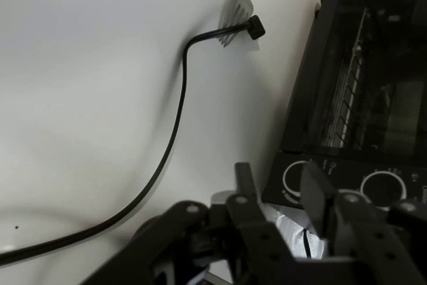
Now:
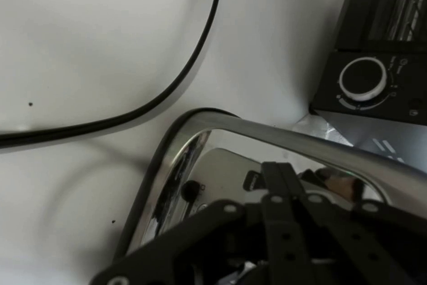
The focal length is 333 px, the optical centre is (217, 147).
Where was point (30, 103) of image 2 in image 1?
[16, 226]
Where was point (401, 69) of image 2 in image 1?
[331, 171]
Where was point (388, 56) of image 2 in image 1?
[321, 159]
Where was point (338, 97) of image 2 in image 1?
[283, 192]
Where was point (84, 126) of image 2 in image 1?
[62, 239]
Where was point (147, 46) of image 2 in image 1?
[120, 166]
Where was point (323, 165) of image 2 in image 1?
hidden
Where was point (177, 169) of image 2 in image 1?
hidden
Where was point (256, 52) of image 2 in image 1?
[212, 158]
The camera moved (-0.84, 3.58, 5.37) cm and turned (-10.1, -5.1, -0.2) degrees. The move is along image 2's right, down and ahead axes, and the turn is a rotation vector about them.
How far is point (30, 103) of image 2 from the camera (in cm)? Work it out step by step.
Same point in image 1: (16, 226)
Lens distortion: small
Corrected for the turn = (16, 226) rotated by (10.1, 5.1, 0.2) degrees = (59, 163)
Parallax in y = 163 - 103 = 60 px
Pixels from centre = 163 - 147 = 16 px
Depth = (focal length * move down - pixels from centre * move ahead) / parallax = (333 * 3.58 - 16 * 5.37) / 60 = (1192.14 - 85.92) / 60 = 1106.22 / 60 = 18.4 cm
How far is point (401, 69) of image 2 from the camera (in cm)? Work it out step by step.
Same point in image 1: (331, 171)
Lens distortion: small
Corrected for the turn = (331, 171) rotated by (10.1, 5.1, 0.2) degrees = (366, 112)
Parallax in y = 112 - 69 = 43 px
Pixels from centre = 112 - 147 = -35 px
Depth = (focal length * move down - pixels from centre * move ahead) / parallax = (333 * 3.58 - (-35) * 5.37) / 43 = (1192.14 - (-187.95)) / 43 = 1380.09 / 43 = 32.1 cm
